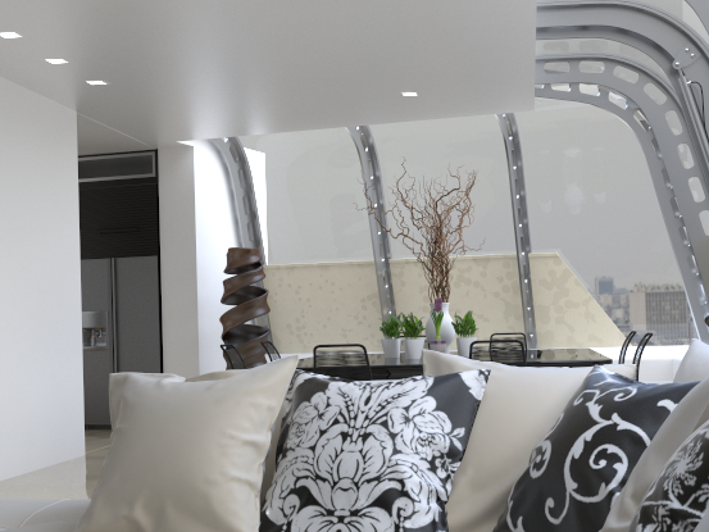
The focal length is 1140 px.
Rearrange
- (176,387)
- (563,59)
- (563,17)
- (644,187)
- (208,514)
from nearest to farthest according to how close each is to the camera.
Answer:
(208,514), (176,387), (563,17), (563,59), (644,187)

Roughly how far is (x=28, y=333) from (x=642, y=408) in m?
6.99

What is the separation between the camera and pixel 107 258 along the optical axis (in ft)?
40.1

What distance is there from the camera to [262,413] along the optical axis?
2.99 metres

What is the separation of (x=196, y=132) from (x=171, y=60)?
116 inches

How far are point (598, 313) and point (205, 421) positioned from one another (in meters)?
9.05

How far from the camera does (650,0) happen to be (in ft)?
25.2

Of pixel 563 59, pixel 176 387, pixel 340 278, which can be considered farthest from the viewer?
pixel 340 278

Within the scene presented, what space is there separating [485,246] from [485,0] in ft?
17.8

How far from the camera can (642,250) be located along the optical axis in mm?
11264

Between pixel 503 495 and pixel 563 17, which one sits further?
pixel 563 17

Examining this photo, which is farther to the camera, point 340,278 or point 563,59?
point 340,278

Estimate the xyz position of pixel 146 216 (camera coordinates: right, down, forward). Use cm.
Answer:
(-214, -51, 1204)

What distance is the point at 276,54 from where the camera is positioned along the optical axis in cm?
793

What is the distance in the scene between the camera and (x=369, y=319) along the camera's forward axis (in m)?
12.5

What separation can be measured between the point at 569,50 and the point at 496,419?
6.92 metres

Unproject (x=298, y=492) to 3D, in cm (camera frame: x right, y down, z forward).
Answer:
(-14, 57, 285)

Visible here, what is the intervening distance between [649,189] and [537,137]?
4.02ft

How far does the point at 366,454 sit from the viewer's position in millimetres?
2807

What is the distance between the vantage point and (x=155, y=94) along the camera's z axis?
30.3 feet

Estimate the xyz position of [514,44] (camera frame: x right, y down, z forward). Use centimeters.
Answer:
(108, -150, 769)

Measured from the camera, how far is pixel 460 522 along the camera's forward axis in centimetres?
286

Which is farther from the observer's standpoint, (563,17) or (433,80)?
(433,80)
